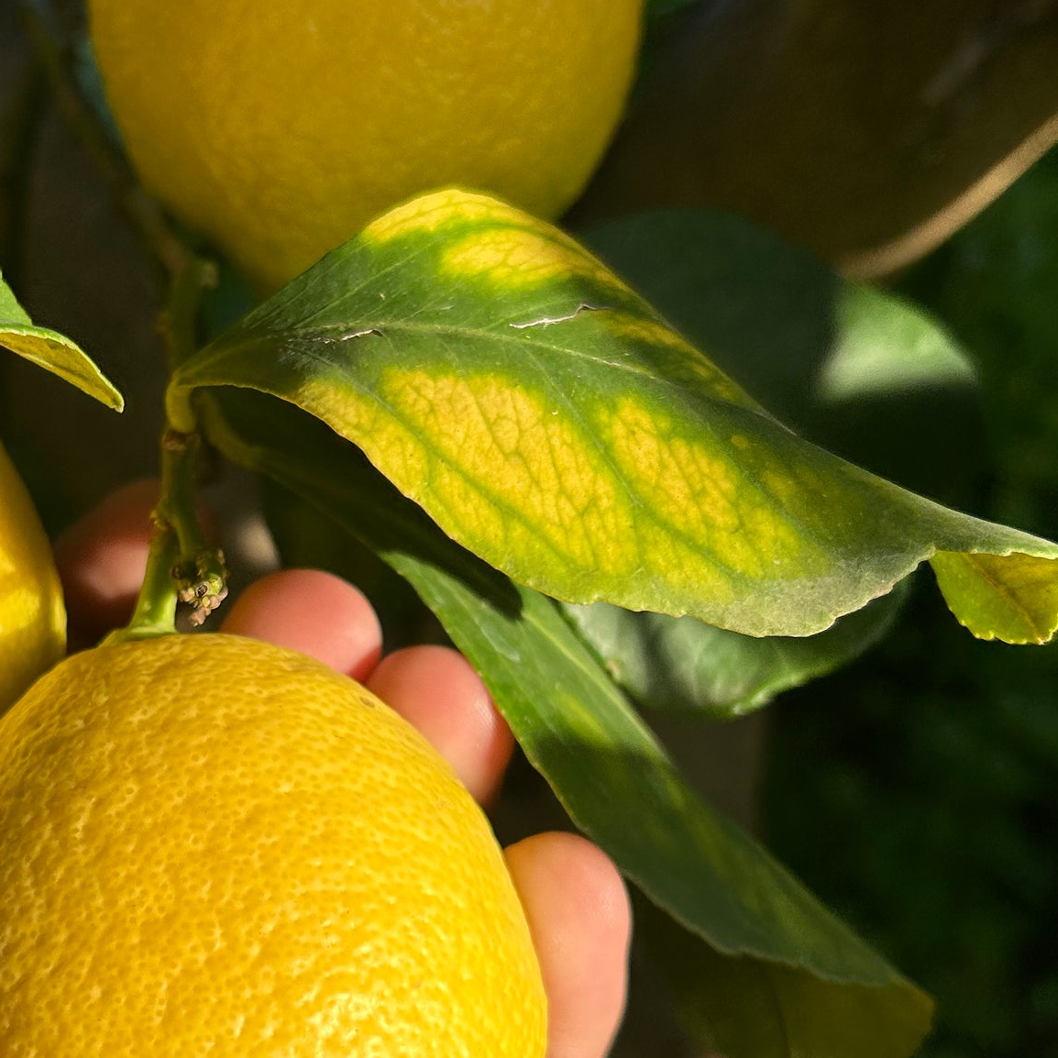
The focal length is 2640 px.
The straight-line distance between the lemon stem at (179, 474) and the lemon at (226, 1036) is 79 mm.
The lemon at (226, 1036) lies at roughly 296 mm from the camera.
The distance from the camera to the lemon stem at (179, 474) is 340 mm.
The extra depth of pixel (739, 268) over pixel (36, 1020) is 86 mm.
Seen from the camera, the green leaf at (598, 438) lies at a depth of 293 mm.
